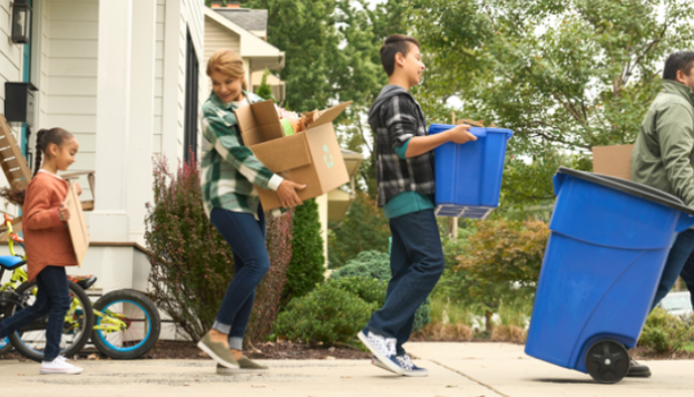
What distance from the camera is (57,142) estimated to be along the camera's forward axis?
4.19m

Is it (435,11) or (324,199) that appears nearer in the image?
(435,11)

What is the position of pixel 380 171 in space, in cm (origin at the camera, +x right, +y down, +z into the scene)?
(18, -15, 392)

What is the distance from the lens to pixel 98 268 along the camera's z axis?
5.71 m

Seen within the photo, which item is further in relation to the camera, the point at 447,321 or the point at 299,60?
the point at 299,60

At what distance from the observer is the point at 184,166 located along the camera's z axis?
5957 millimetres

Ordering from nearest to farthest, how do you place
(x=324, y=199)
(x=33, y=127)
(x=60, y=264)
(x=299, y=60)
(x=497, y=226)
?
1. (x=60, y=264)
2. (x=33, y=127)
3. (x=497, y=226)
4. (x=324, y=199)
5. (x=299, y=60)

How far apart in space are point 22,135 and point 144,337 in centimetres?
365

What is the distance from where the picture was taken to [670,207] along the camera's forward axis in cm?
348

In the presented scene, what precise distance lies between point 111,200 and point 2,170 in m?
1.17

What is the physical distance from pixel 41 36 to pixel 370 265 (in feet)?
17.0

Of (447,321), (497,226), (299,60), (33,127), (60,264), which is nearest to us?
(60,264)

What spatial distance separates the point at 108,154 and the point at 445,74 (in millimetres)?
9360

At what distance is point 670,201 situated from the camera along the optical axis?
11.3 ft

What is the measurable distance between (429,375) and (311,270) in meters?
6.03

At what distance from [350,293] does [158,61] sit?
3.72 m

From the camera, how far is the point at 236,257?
3.98 metres

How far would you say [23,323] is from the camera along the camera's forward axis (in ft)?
14.0

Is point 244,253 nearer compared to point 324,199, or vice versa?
point 244,253

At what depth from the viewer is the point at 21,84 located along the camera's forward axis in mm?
7047

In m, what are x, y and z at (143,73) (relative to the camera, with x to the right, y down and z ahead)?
(-2.09, -1.28, 7.40)

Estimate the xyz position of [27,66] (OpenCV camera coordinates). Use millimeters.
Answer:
(-3635, -1501, 8219)

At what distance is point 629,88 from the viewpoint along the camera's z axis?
38.0 ft
